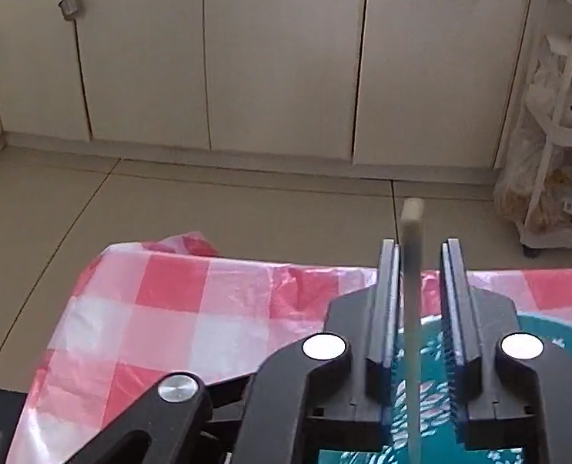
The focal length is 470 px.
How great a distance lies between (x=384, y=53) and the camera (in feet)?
3.233

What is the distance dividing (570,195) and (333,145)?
0.587m

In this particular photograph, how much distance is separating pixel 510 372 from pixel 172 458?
58 mm

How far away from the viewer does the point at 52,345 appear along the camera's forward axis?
341mm

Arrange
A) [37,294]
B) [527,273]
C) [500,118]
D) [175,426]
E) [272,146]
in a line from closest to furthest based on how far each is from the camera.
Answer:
[175,426]
[527,273]
[37,294]
[500,118]
[272,146]

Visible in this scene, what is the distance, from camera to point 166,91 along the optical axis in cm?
114.7

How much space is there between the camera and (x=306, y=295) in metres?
0.389

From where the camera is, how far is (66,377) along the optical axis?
32.0 centimetres

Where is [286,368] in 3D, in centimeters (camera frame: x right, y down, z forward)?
(-0.1, 2.4, 8.2)

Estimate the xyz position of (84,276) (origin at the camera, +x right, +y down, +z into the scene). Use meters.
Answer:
(-0.182, 0.046, 0.398)

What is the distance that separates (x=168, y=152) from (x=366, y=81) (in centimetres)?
58.1

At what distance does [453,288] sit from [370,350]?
0.028 meters

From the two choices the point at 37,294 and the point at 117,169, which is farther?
the point at 117,169

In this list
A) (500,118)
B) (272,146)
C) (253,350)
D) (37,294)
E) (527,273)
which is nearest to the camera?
(253,350)

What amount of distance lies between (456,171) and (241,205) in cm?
56.4

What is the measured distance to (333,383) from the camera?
0.082 m

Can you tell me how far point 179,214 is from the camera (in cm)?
116.5

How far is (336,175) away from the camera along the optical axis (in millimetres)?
1249

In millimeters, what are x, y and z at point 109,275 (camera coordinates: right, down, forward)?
(-157, 43, 400)

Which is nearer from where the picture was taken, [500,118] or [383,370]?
[383,370]

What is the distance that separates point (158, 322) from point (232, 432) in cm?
30.4

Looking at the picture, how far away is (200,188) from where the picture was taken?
124.0 cm

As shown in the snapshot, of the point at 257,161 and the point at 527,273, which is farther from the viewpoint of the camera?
the point at 257,161
